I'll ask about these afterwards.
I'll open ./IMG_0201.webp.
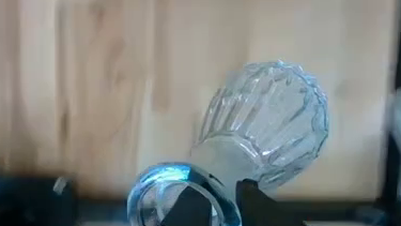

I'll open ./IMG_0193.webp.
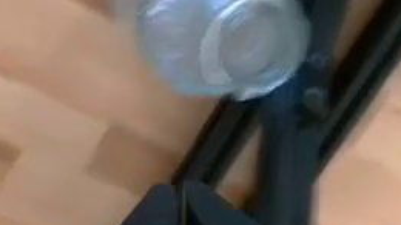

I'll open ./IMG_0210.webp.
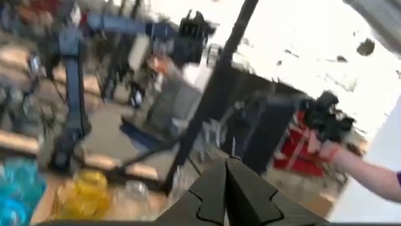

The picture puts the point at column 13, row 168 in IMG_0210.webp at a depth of 29.8 centimetres.
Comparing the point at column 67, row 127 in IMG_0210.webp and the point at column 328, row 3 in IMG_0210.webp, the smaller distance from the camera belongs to the point at column 67, row 127 in IMG_0210.webp.
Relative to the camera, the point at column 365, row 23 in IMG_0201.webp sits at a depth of 33.5 centimetres.
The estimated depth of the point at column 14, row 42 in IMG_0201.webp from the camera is 31.0 centimetres.
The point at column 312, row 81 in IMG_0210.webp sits 360.4 centimetres from the camera.
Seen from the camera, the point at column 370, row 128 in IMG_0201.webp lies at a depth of 34.1 centimetres.
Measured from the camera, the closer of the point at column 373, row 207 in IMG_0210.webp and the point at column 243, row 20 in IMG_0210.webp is the point at column 243, row 20 in IMG_0210.webp.
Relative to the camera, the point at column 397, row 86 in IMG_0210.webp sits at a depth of 333.6 centimetres.
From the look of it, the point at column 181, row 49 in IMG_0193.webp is 17.9 centimetres from the camera.
